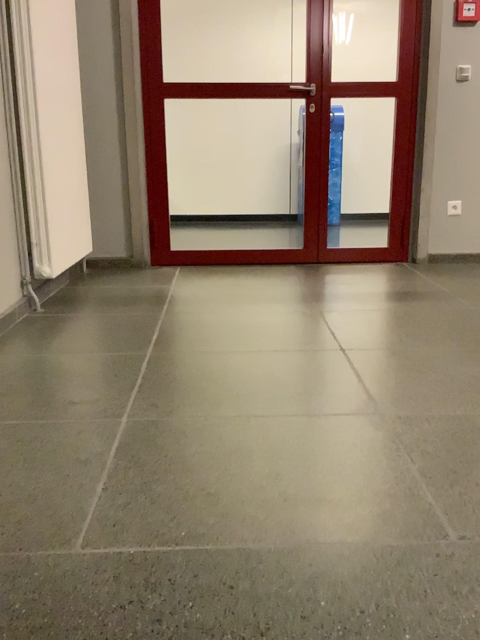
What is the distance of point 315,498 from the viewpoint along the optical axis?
1544mm

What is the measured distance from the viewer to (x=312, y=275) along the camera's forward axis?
4258 mm

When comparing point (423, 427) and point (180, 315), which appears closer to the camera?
point (423, 427)

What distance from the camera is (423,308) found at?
3.32 m

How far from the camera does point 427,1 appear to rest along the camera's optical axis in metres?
4.24

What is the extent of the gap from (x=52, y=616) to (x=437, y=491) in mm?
849

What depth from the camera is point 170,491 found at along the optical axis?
62.1 inches

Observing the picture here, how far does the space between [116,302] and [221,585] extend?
7.95 ft

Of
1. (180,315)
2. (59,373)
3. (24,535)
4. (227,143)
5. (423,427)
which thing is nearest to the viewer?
(24,535)

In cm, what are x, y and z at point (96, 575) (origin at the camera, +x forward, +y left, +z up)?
(126, 25, -45)

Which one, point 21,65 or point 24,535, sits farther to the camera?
point 21,65

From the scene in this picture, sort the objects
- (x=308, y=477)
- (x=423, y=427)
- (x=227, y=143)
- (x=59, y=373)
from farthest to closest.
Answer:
(x=227, y=143) > (x=59, y=373) > (x=423, y=427) > (x=308, y=477)

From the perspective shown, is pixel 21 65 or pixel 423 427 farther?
pixel 21 65

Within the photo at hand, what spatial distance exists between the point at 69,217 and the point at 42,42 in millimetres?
839

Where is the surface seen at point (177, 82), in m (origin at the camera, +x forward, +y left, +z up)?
(4.43, 0.38, 1.44)

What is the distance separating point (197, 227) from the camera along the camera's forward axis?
4811 millimetres

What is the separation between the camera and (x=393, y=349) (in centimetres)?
266

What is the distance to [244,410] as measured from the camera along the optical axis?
2060 millimetres

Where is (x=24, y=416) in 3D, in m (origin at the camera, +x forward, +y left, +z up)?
(2.02, 0.60, -0.27)

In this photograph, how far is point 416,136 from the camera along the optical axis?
14.5 feet

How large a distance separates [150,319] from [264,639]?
2180mm

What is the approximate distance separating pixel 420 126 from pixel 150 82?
5.40ft

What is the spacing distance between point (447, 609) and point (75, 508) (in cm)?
77
